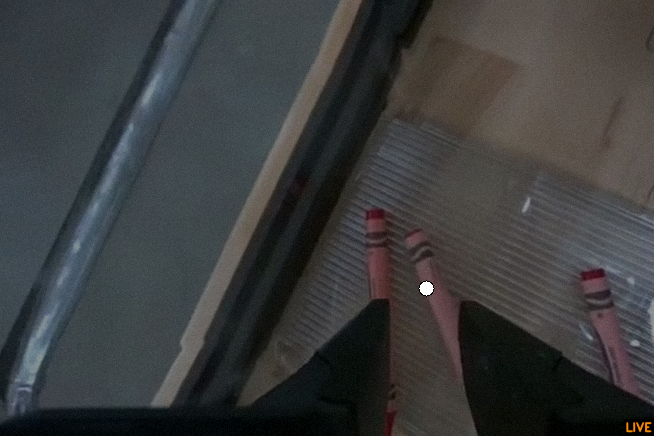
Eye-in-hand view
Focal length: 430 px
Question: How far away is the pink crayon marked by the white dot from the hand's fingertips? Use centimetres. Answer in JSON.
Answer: {"value_cm": 7.2}

